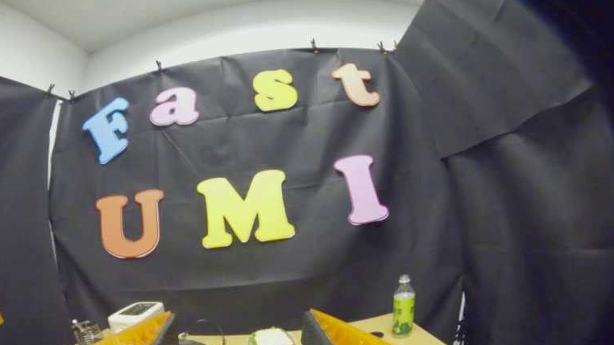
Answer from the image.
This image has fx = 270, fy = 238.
From this vantage point, how far off is the green bottle at pixel column 404, row 307 (millimeters)? No need to be exact. Return JSON.
=> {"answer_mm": 582}
How far back from the lens is point column 114, row 50 (millimeters)? No need to be exact. Return JSON.
=> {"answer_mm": 1623}
How much distance lies between the sandwich at pixel column 272, row 342 and point column 172, row 30, point to point (millimeters)? No need to be exact. Return JSON.
=> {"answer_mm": 2538}
Pick the nearer of point column 258, row 238 and the sandwich at pixel column 272, row 342. Return JSON.
=> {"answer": "sandwich at pixel column 272, row 342"}
